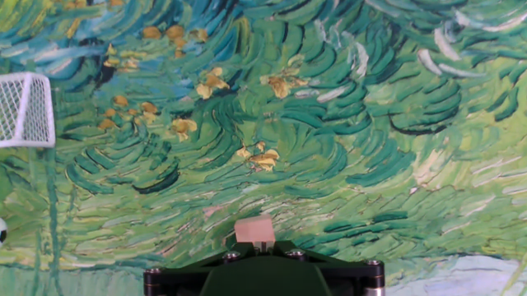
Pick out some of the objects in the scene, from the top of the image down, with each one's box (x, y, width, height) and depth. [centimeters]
- white toy goal: [0, 72, 55, 76]; 28.8 cm
- pink cube: [235, 214, 40, 29]; 29.7 cm
- black and white ball: [0, 219, 7, 28]; 30.5 cm

